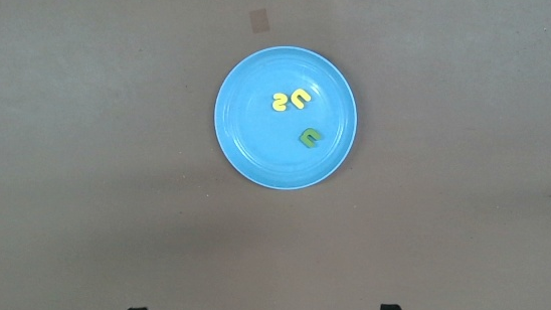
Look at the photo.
(1) Check whether the width of the blue plate is under 9 centimeters.
Solution: no
(2) Guess how far the blue plate is from the lens.
Solution: Around 56.3 centimeters.
